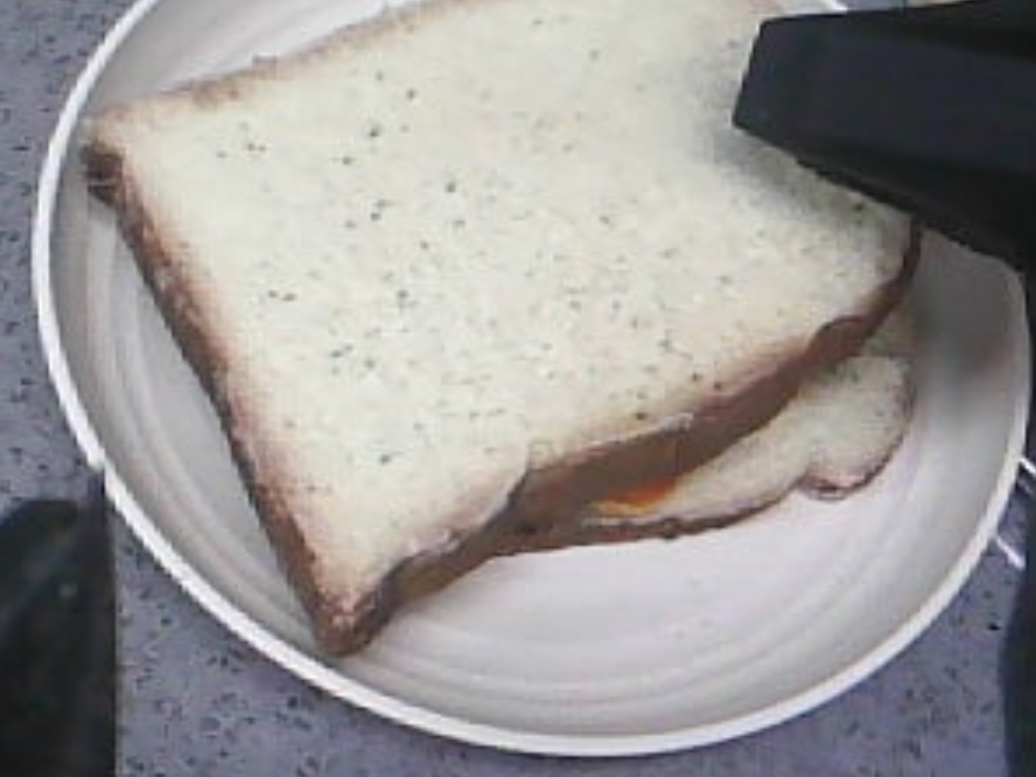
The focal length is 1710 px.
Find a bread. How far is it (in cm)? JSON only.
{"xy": [470, 257], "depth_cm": 30.5}
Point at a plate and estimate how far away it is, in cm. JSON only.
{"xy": [649, 645], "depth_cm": 31.8}
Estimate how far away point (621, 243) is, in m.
0.310
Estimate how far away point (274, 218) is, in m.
0.305
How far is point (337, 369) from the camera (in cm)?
29.1
